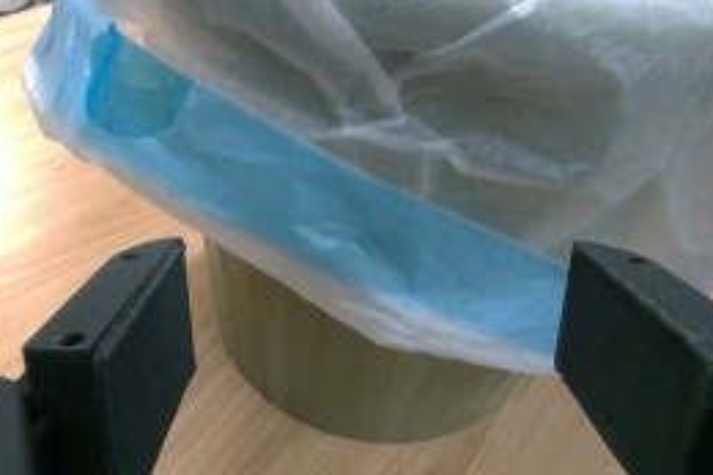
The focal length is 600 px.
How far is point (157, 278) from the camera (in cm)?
9.3
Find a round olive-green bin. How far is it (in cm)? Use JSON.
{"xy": [366, 369], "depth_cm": 22.1}
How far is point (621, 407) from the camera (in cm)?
9.0
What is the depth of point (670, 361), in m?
0.079
